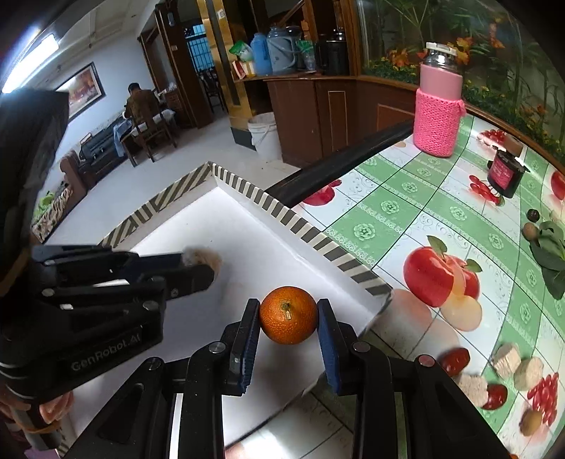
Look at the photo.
**Question:** For my lab report, what is the width of the duller brownish-orange round fruit at pixel 287,311? Round it.
**Answer:** It measures about 3 cm.

**Question:** Estimate the distance between the camera and the pink holder at pixel 436,121. Round it.
**Answer:** Roughly 22 cm.

**Question:** how far is the red date at pixel 454,361 from the pink holder at pixel 436,121 in real life
Round it.
**Answer:** Around 31 cm, point to point.

**Question:** Camera-to-red date at pixel 454,361 range? Round it.
**Answer:** Roughly 10 cm from the viewpoint.

